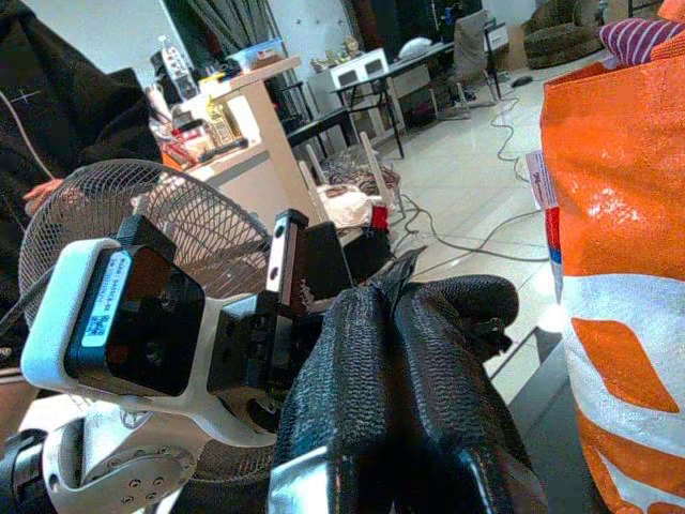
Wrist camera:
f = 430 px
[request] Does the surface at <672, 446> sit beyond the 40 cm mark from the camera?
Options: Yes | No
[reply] No
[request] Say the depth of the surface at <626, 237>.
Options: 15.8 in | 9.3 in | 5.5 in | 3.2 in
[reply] 9.3 in
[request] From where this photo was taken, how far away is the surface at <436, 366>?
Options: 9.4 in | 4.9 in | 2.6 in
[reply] 2.6 in
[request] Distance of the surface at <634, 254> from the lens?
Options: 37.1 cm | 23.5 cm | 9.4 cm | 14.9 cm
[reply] 23.5 cm
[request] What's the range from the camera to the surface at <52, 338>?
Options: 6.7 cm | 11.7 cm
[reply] 11.7 cm
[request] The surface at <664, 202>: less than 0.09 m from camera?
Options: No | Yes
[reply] No
